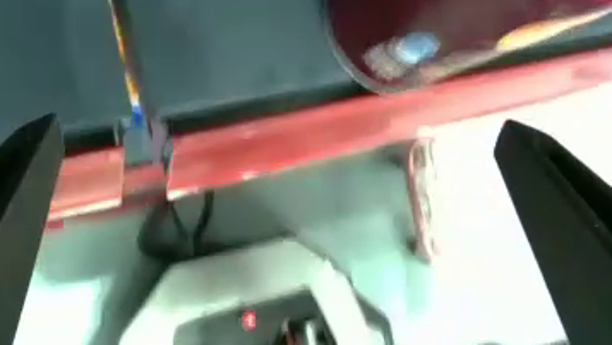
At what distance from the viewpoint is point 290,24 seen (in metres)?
0.24

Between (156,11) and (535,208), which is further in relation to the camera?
(156,11)

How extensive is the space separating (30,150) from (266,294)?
3.431ft

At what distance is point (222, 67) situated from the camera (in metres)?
0.22

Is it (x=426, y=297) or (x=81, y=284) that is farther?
(x=426, y=297)

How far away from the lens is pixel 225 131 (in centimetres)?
22.3

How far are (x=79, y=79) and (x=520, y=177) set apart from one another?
0.495 ft

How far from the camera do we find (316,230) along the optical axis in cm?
123.9

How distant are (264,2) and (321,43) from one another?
0.098 ft

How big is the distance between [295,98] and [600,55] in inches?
6.82

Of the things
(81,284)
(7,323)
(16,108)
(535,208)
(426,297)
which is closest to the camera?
(7,323)

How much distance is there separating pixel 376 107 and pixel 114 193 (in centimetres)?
12.0

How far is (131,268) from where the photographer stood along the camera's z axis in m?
1.04

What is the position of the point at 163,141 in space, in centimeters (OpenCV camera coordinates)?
(-5.6, -1.2, 21.5)

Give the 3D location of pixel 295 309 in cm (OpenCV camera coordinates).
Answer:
(-2.3, 28.0, 116.1)

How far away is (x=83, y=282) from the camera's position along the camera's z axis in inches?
39.76

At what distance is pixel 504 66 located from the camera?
28.4cm

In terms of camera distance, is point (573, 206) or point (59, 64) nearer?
point (573, 206)

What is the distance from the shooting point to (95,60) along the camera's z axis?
0.20 meters

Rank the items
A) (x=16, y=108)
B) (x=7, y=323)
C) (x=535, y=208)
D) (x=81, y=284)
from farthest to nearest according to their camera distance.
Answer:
(x=81, y=284), (x=16, y=108), (x=535, y=208), (x=7, y=323)

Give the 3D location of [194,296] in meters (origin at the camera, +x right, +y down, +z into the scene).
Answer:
(-0.212, 0.235, 1.057)

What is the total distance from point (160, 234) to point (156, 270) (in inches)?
2.72

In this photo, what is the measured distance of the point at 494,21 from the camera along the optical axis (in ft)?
0.61
